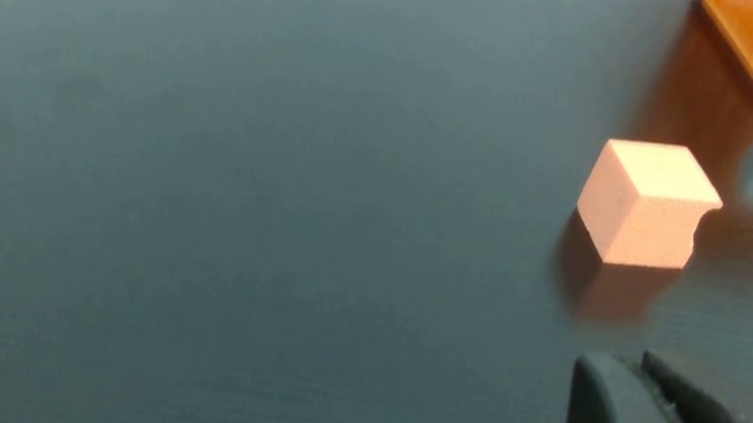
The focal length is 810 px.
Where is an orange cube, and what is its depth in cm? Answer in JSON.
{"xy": [645, 202], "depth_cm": 31.8}
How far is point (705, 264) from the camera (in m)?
0.348
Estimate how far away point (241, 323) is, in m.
0.279
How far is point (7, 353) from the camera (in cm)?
25.5
